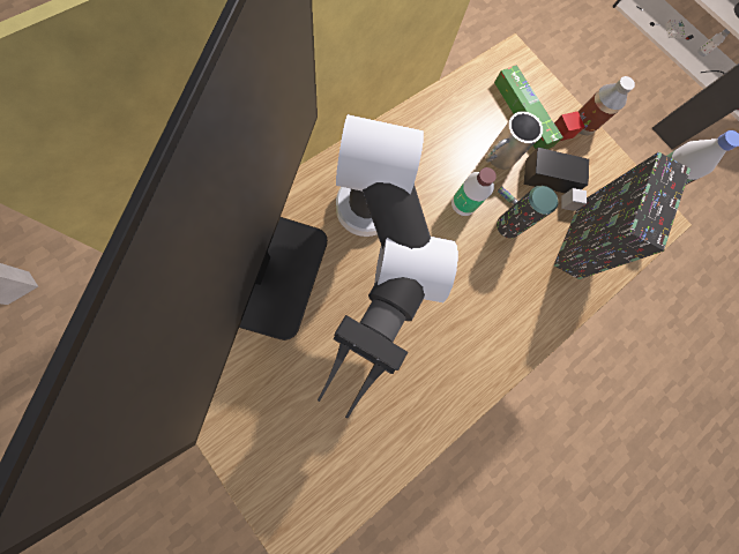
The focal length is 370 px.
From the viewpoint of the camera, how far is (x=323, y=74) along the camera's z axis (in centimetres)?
81.2

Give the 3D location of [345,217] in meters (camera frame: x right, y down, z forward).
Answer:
(-0.044, -0.111, 0.689)

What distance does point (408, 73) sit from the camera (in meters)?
1.039

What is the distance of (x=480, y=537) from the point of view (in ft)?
4.219

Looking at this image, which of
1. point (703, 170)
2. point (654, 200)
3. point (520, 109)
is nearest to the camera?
point (654, 200)

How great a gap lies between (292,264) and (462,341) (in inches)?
13.71

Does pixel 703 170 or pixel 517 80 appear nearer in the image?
pixel 703 170

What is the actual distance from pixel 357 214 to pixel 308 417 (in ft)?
1.217

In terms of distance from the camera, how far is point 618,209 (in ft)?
2.046

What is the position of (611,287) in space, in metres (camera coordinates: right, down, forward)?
(0.493, 0.022, 0.752)

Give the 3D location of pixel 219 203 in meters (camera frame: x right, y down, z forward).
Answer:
(-0.149, -0.073, 0.368)

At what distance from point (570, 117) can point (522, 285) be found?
38.5 centimetres

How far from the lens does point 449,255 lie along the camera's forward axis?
0.482m

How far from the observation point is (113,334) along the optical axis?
25.8cm

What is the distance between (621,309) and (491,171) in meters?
1.262

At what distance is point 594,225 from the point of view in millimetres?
674

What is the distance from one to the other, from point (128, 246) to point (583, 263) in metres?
0.716

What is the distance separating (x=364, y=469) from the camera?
62.7cm

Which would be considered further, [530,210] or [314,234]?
[314,234]

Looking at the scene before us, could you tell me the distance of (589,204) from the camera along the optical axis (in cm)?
73.6

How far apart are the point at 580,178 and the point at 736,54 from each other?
7.007 ft

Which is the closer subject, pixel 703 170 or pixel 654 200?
pixel 654 200

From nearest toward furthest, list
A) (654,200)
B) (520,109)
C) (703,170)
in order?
(654,200)
(703,170)
(520,109)
